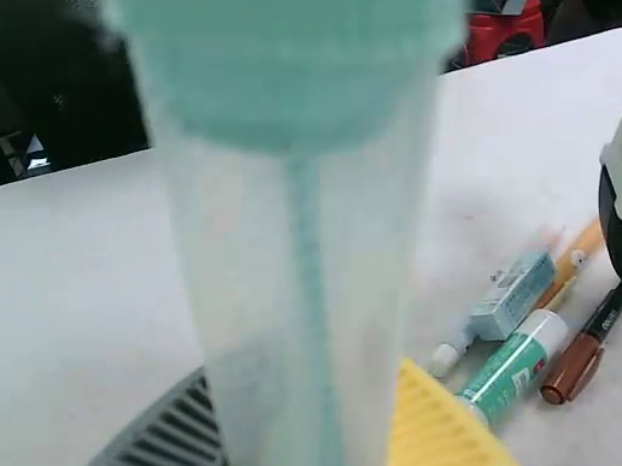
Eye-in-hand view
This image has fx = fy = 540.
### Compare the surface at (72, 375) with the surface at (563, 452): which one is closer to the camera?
The surface at (563, 452)

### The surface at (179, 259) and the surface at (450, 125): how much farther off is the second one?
3.8in

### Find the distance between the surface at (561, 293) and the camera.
11.3in

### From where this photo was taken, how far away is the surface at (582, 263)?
11.9in

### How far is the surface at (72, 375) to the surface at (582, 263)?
10.9in

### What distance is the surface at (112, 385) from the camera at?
10.6in

